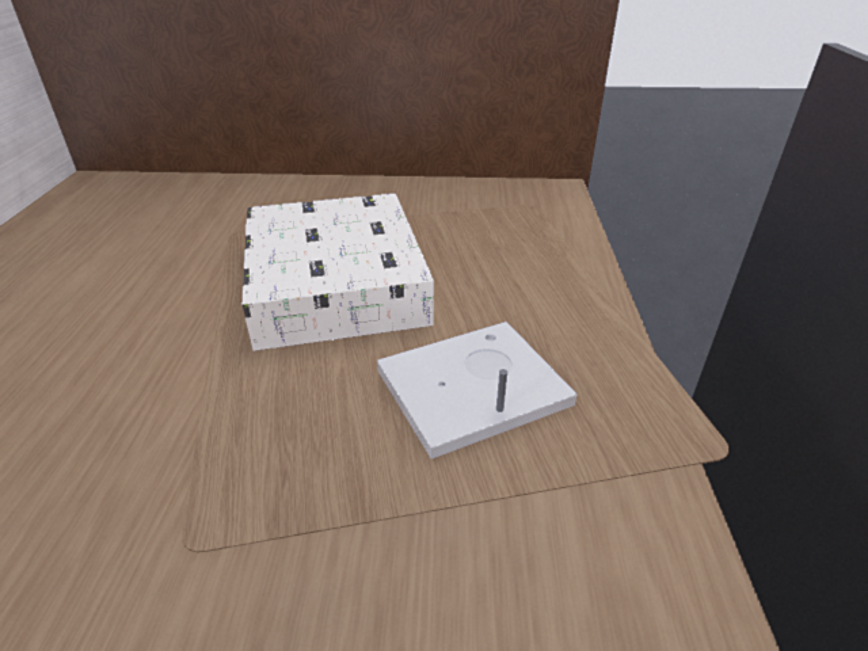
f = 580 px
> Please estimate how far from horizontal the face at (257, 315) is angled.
90 degrees
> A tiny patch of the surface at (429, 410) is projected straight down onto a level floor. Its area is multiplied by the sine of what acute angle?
90 degrees
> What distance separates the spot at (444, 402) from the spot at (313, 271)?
8 inches
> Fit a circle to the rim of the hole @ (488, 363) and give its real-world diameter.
2 inches
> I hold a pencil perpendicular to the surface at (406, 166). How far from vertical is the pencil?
90 degrees
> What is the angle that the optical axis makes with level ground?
37 degrees
